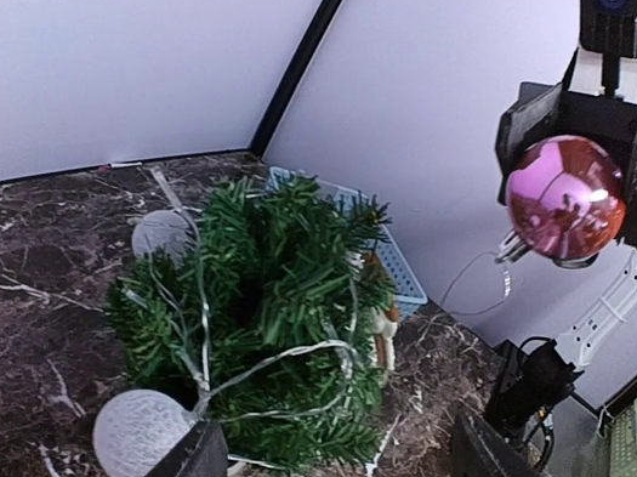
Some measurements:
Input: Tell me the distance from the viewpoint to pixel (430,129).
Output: around 78.8 cm
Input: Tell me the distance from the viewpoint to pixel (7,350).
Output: around 32.2 cm
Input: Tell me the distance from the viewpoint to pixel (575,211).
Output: around 12.2 cm
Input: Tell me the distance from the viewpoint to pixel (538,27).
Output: around 62.5 cm
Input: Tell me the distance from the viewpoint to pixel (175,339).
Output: around 20.5 cm
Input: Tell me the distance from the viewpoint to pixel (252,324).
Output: around 23.0 cm
